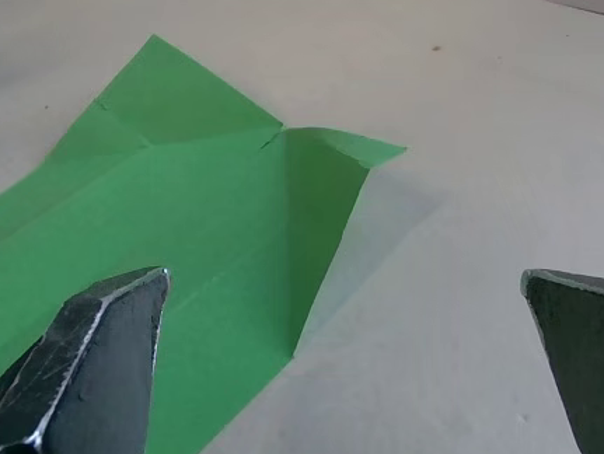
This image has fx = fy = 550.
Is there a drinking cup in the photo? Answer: No, there is no drinking cup in the photo.
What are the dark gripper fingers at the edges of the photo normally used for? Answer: They are normally used for grasping and holding objects.
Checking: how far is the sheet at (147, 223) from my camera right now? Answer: Maybe 18.7 centimeters.
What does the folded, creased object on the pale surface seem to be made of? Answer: It seems to be made of paper.
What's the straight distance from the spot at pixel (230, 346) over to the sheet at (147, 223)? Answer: Roughly 6.2 centimeters.
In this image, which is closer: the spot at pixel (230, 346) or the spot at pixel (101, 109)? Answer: That's the spot at pixel (230, 346).
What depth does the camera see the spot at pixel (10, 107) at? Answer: Depth: 25.3 centimeters.
